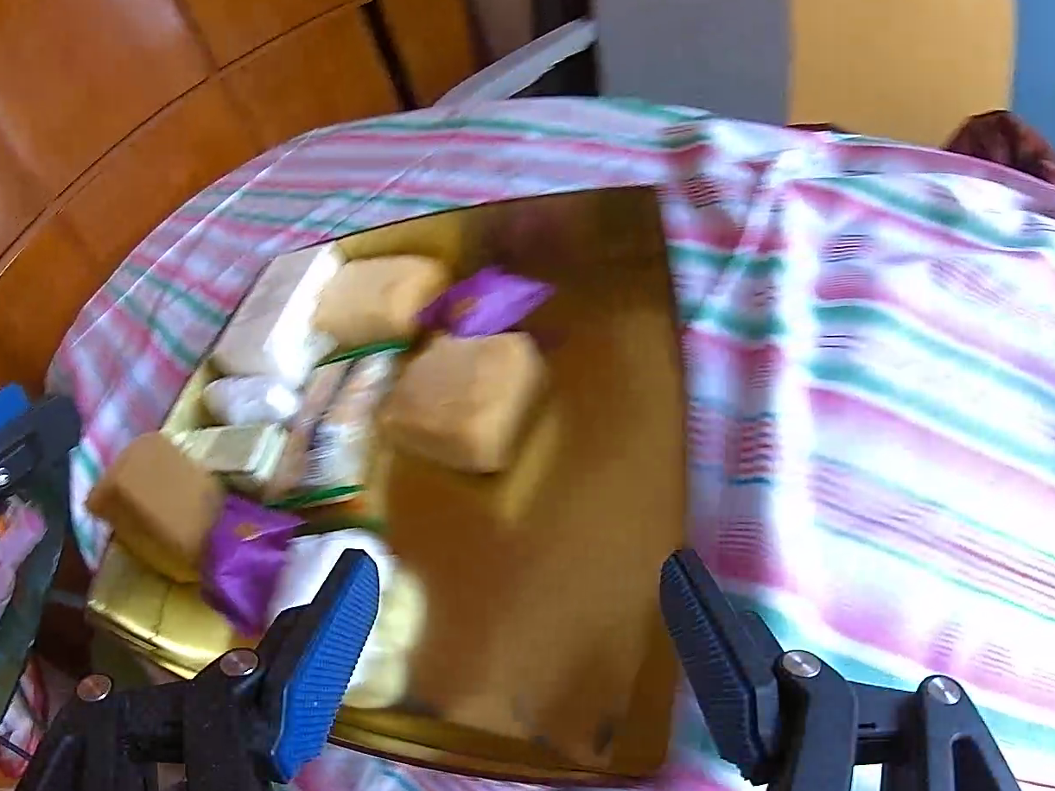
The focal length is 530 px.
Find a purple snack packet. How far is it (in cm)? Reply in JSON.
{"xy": [488, 303], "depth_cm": 27.2}
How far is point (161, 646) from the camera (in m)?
0.223
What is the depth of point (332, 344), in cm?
31.8
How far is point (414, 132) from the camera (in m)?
0.542
